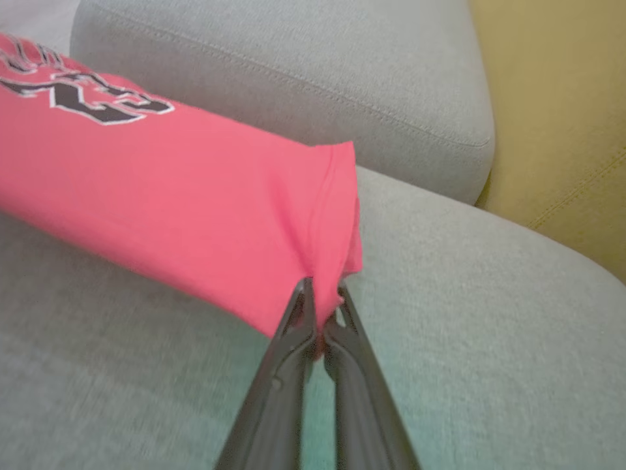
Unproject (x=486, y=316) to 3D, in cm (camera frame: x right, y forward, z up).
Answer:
(10.2, 18.4, -4.8)

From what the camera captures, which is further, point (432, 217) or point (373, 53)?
point (373, 53)

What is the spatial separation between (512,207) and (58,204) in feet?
1.454

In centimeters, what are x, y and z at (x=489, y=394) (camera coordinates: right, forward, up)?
(8.7, 15.1, -7.9)

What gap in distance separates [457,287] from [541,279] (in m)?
0.086

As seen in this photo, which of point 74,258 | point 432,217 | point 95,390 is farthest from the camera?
point 432,217

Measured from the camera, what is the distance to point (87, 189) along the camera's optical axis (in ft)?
0.478

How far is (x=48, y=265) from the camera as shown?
12.8cm

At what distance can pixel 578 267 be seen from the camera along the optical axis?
263mm

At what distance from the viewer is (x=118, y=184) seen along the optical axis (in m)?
0.151

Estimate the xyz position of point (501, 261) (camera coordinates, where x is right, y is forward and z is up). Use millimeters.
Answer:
(134, 225, -19)

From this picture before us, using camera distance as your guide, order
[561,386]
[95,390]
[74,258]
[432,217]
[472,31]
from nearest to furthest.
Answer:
1. [95,390]
2. [74,258]
3. [561,386]
4. [432,217]
5. [472,31]

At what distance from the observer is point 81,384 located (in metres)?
0.106

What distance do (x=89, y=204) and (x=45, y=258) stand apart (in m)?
0.028

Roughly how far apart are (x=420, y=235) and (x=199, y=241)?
0.143 meters

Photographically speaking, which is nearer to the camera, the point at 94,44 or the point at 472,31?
the point at 94,44

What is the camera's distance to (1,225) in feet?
0.434

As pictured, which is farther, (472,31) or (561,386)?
(472,31)

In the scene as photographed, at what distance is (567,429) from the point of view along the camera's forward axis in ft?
0.500

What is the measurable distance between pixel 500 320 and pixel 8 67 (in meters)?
0.329

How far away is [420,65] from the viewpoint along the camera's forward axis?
0.415m

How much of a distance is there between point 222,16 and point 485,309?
393 mm

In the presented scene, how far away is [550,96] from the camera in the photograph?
389mm
